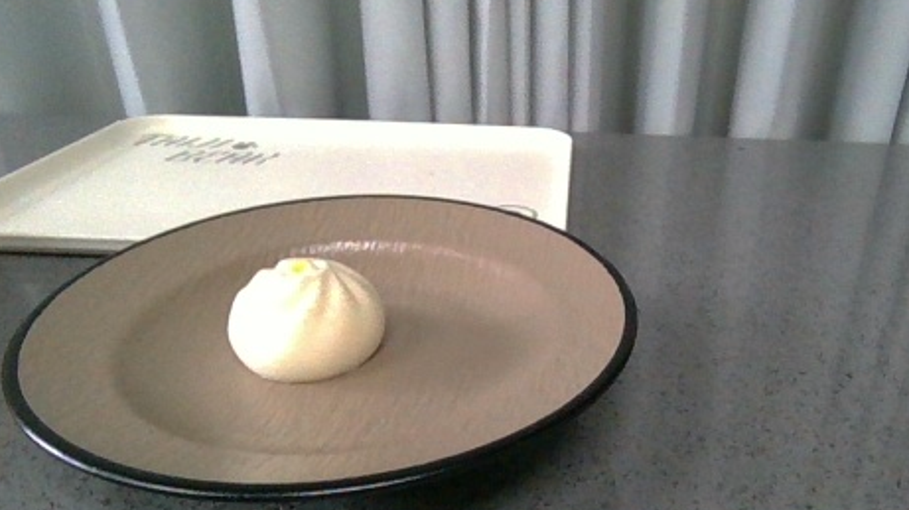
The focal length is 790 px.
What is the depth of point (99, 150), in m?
0.64
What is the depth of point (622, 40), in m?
0.71
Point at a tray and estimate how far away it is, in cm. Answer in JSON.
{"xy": [144, 178], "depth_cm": 59.3}
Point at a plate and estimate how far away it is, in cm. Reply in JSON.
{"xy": [511, 321], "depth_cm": 33.9}
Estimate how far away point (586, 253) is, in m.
0.35
